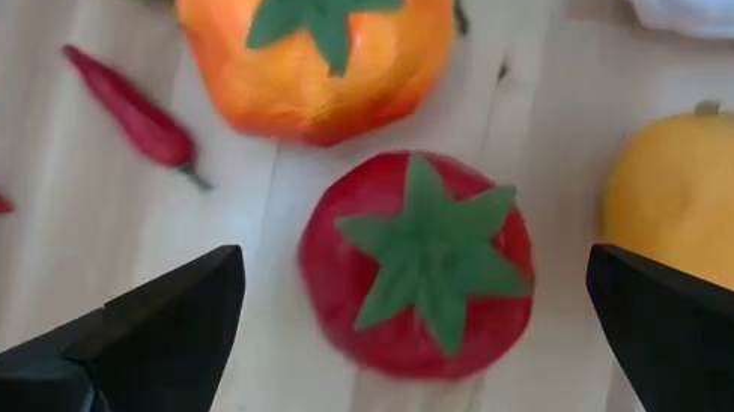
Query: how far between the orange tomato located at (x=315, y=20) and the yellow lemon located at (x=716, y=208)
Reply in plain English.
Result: Taking depth into account, the orange tomato located at (x=315, y=20) and the yellow lemon located at (x=716, y=208) are 4.5 inches apart.
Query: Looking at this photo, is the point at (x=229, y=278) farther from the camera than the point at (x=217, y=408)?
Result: no
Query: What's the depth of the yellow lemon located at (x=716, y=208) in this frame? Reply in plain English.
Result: As far as I can tell, the yellow lemon located at (x=716, y=208) is 4.9 inches from the camera.
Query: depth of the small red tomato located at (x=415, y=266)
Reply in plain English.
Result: The camera sees the small red tomato located at (x=415, y=266) at a depth of 4.5 inches.
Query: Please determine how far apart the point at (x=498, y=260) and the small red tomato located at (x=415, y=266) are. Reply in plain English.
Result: distance from the point at (x=498, y=260) to the small red tomato located at (x=415, y=266) is roughly 0.8 inches
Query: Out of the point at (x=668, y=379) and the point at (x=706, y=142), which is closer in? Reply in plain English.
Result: For the point at (x=668, y=379) versus the point at (x=706, y=142), closer to the camera is the point at (x=668, y=379).
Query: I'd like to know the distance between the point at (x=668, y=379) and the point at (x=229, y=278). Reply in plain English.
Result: Straight-line distance, the point at (x=668, y=379) to the point at (x=229, y=278): 3.2 inches.
